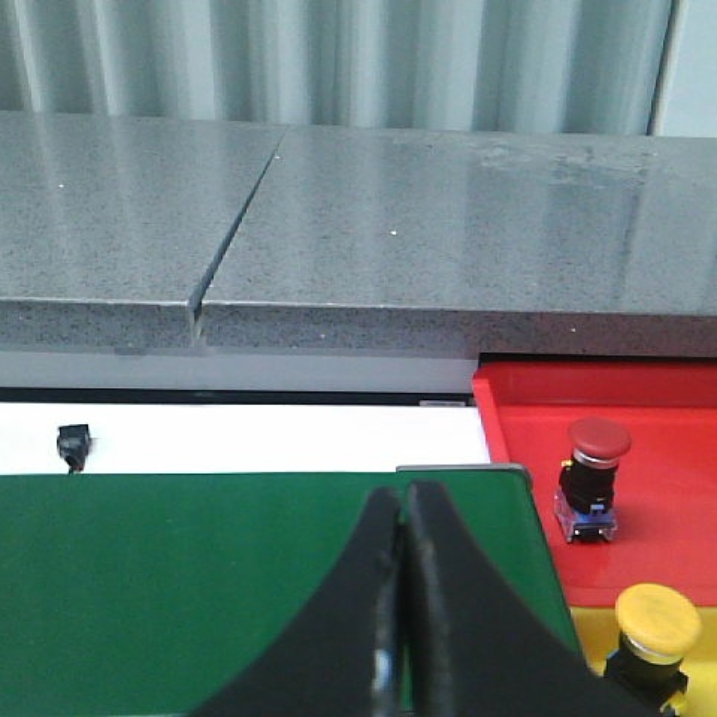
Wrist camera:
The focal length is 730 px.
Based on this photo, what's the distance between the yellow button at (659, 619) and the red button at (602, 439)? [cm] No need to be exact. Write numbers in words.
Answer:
fourteen centimetres
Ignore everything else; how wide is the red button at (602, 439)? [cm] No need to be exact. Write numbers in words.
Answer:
four centimetres
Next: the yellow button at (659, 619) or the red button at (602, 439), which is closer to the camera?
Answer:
the yellow button
